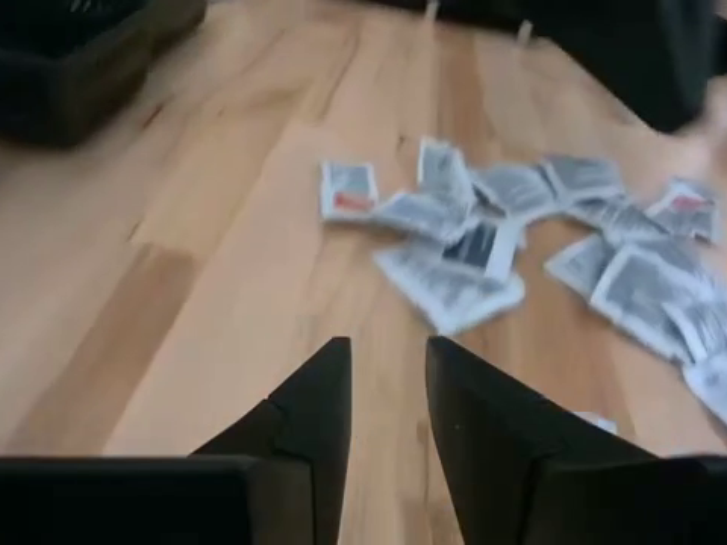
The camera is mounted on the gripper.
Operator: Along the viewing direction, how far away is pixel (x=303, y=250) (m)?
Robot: 0.223
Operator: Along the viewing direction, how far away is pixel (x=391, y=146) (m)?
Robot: 0.313
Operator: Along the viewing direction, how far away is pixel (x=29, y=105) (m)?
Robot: 0.224
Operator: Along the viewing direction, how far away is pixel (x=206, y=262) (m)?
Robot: 0.208
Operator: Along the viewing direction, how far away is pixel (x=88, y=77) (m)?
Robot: 0.234
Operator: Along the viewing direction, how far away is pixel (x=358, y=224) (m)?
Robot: 0.245
